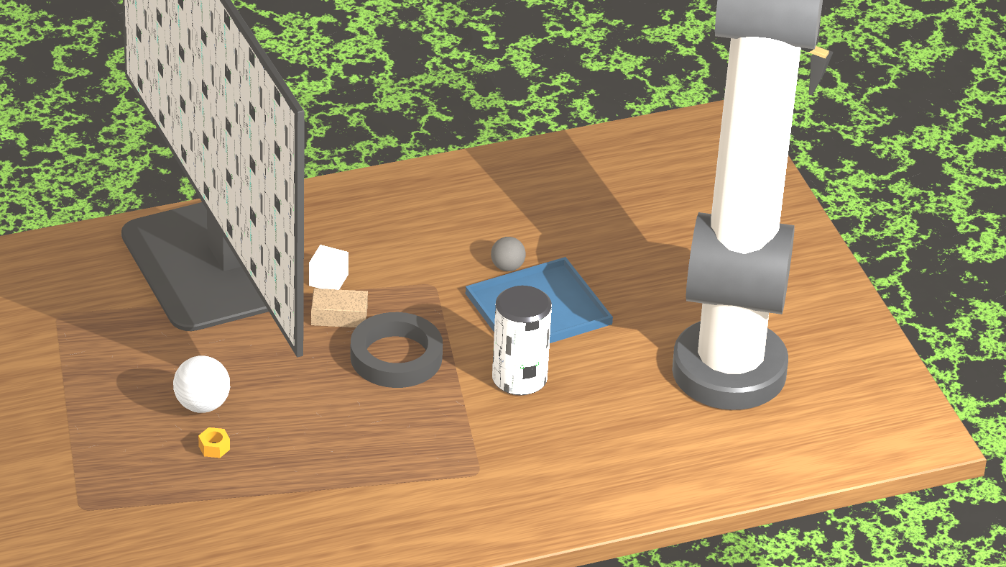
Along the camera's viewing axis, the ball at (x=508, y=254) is 4.62 m out.
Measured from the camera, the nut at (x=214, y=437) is 4.38 m away.
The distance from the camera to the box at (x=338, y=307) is 4.54 m.
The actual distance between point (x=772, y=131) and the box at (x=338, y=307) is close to 0.60 m.
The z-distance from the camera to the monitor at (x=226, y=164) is 4.45 m.
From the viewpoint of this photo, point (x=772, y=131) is 4.28 m away.
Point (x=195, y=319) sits 4.54 m from the camera.
